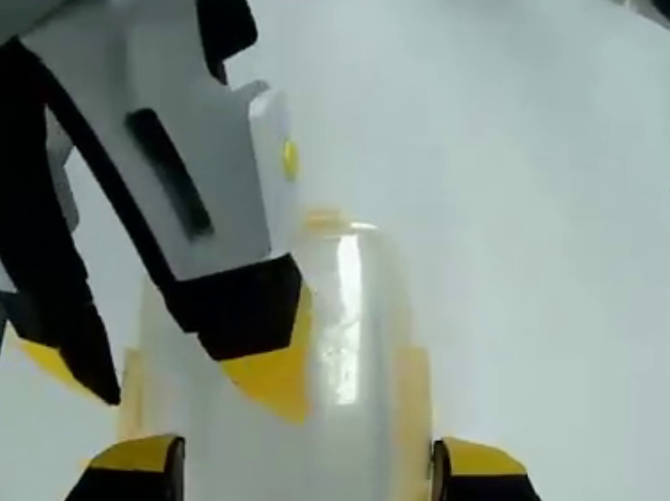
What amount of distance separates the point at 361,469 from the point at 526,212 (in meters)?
0.199

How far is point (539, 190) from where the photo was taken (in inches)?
9.80

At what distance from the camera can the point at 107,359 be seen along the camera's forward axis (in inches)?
4.44

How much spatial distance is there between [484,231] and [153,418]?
0.780ft

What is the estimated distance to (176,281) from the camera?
0.071 m

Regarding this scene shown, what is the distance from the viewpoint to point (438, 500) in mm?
81

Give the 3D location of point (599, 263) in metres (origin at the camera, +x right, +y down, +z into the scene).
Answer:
(0.192, 0.008, 0.222)

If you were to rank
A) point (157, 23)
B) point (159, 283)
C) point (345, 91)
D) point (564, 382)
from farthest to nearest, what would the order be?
point (345, 91)
point (564, 382)
point (159, 283)
point (157, 23)

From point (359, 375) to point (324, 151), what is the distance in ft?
0.519

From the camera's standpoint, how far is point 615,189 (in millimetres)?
250

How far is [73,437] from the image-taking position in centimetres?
17.6

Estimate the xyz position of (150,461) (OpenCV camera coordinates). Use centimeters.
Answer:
(-4.7, 5.4, 7.7)

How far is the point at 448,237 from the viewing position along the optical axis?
0.234m

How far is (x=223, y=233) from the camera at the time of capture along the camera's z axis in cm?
6.5

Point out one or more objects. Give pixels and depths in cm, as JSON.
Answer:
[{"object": "smooth white table", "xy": [585, 194], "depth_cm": 24.8}]

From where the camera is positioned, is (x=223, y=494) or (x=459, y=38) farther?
(x=459, y=38)

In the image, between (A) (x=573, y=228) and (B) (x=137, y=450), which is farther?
(A) (x=573, y=228)

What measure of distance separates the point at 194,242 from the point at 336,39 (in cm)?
34.5
